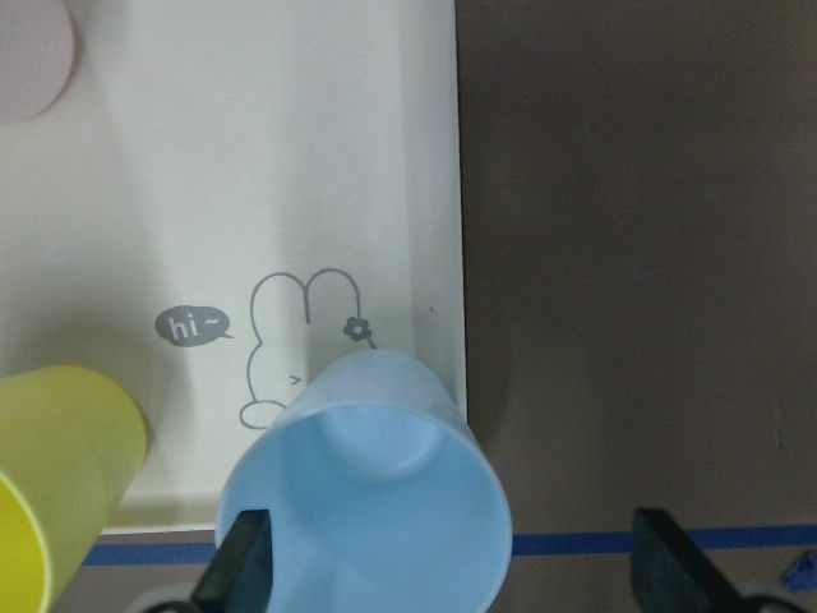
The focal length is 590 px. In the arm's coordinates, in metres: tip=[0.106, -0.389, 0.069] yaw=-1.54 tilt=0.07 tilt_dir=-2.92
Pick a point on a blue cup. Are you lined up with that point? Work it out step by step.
Blue cup: pixel (373, 478)
Where the gripper would land: (442, 421)
Error right in the image ≈ -0.028 m
Error up in the image ≈ -0.023 m
Image right, in the arm's axes = (cos(yaw), sin(yaw)) = (cos(-1.54), sin(-1.54)) = (0.031, -1.000)
Image up, in the arm's axes = (-sin(yaw), cos(yaw)) = (1.000, 0.031)
Move = error right × image right + error up × image up = -0.028 × (0.031, -1.000) + (-0.023) × (1.000, 0.031) = (-0.024, 0.027) m
New position = tip + move = (0.106, -0.389) + (-0.024, 0.027) = (0.082, -0.362) m
Length of the move = √((-0.024)² + 0.027²) = 0.036 m
Lined up (within 0.02 m)? 0.036 ≥ 0.02, so no
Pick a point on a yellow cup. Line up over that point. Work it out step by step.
Yellow cup: pixel (72, 428)
Where the gripper would land: (442, 421)
Error right in the image ≈ -0.119 m
Error up in the image ≈ 0.018 m
Image right, in the arm's axes = (cos(yaw), sin(yaw)) = (cos(-1.54), sin(-1.54)) = (0.031, -1.000)
Image up, in the arm's axes = (-sin(yaw), cos(yaw)) = (1.000, 0.031)
Move = error right × image right + error up × image up = -0.119 × (0.031, -1.000) + 0.018 × (1.000, 0.031) = (0.014, 0.120) m
New position = tip + move = (0.106, -0.389) + (0.014, 0.120) = (0.120, -0.269) m
Length of the move = √(0.014² + 0.120²) = 0.121 m
Lined up before the move (within 0.02 m)? 0.121 ≥ 0.02, so no
